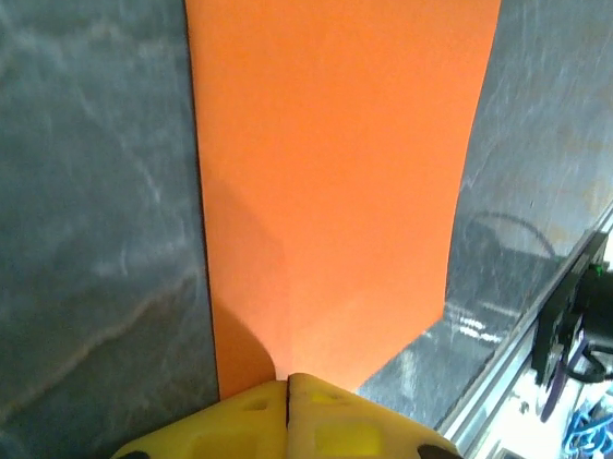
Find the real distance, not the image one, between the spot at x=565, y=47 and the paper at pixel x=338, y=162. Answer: 17.7 centimetres.
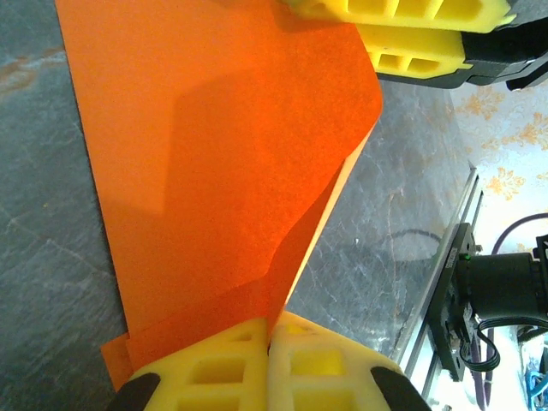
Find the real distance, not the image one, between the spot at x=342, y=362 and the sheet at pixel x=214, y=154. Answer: 7.3 centimetres.
